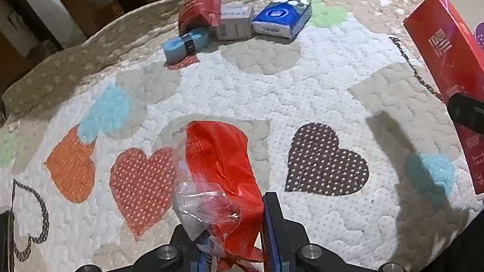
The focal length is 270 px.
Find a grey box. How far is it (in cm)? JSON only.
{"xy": [235, 28], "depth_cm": 31.3}
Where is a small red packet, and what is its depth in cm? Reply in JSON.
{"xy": [200, 10], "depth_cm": 30.1}
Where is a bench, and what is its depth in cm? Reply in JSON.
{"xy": [328, 77], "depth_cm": 26.8}
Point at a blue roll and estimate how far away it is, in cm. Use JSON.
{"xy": [184, 44], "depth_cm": 31.6}
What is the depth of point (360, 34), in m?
0.290
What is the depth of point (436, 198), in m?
0.184
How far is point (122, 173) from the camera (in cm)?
25.8
